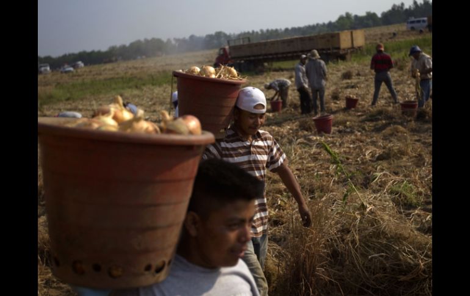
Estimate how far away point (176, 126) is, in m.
1.26
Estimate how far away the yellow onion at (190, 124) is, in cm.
129.6
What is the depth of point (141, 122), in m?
1.25
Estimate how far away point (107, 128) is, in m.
1.22
